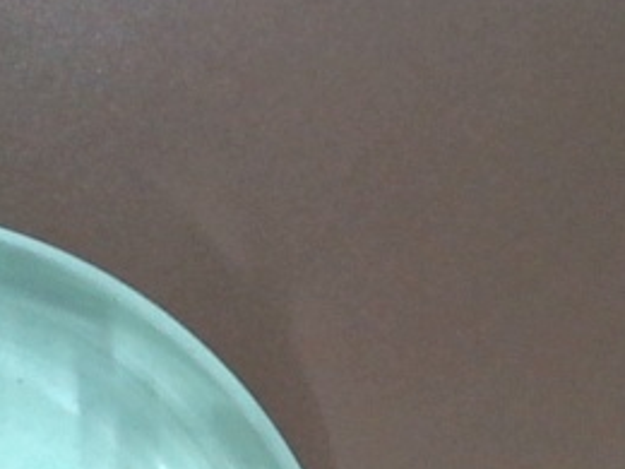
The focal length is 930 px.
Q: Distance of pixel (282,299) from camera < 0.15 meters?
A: no
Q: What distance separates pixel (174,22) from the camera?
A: about 0.200 meters
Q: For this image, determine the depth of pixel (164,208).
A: about 0.199 meters
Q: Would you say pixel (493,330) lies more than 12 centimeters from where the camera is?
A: yes
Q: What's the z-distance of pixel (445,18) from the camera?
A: about 0.214 meters
